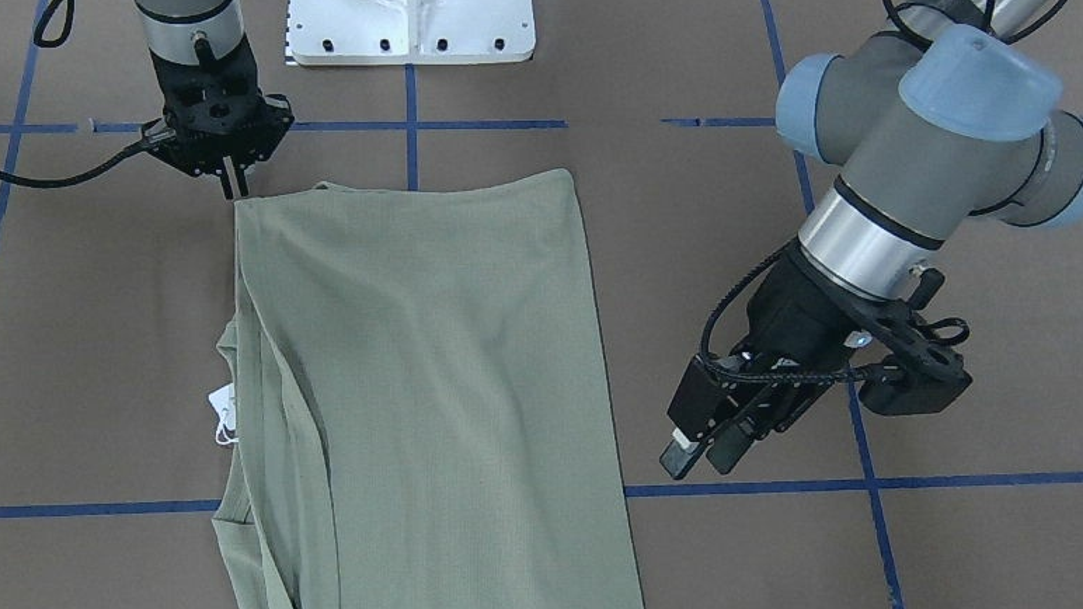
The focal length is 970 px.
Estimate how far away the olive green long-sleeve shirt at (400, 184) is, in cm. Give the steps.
Opposite edges: (236, 199), (563, 170)
Physical span ≈ 31.9 cm
Span in the image = √((563 - 236)² + (199 - 170)²) = 328 px
Depth = focal length · physical span / span in the image = 970 · 31.9 / 328 = 94.3 cm
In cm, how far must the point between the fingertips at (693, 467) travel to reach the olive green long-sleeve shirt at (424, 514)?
23.6
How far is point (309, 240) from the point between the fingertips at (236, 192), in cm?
8.4
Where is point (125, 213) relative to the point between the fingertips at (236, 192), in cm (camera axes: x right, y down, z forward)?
-11.0, 1.8, 1.3
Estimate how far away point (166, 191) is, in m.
0.959
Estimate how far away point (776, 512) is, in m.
0.842
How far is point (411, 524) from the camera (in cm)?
81.6
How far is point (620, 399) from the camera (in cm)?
88.0
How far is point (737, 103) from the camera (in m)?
1.027
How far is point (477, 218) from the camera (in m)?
0.933
